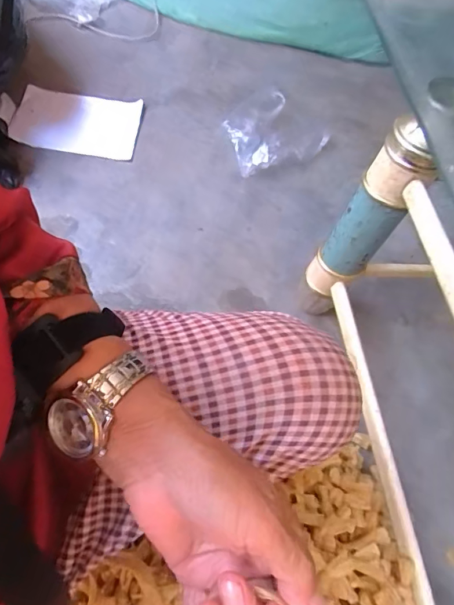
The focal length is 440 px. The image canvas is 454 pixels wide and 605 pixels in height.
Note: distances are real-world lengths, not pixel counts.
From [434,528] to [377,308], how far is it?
14.39 inches

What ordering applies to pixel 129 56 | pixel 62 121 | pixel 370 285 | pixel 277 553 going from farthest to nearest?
pixel 129 56 > pixel 62 121 > pixel 370 285 > pixel 277 553

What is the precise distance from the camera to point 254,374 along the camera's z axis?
288 millimetres

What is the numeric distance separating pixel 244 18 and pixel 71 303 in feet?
4.17

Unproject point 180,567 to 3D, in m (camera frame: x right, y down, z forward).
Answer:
(-0.028, 0.147, 0.253)

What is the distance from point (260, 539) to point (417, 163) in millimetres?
462

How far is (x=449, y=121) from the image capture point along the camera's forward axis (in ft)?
1.50

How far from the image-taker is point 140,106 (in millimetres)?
1037

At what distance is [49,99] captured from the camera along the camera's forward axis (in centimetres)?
99.7

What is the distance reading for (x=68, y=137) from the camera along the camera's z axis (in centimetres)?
100.5

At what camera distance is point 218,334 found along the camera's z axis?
308 mm

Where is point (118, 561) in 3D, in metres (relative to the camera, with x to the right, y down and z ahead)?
(-0.104, 0.242, 0.417)

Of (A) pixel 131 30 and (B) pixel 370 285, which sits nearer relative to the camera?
(B) pixel 370 285

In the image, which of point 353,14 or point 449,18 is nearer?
point 449,18

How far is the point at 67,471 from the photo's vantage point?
33.2cm

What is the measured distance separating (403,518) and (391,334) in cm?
34.9

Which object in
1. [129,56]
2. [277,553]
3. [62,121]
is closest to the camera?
[277,553]

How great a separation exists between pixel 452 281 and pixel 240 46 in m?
1.08

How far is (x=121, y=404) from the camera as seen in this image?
0.783 ft

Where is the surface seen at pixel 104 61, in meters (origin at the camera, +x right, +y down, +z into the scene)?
(-0.344, -0.677, 1.143)

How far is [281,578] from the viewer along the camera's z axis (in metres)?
0.22

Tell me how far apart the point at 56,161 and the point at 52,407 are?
2.671 feet

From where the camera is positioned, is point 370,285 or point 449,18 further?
point 370,285
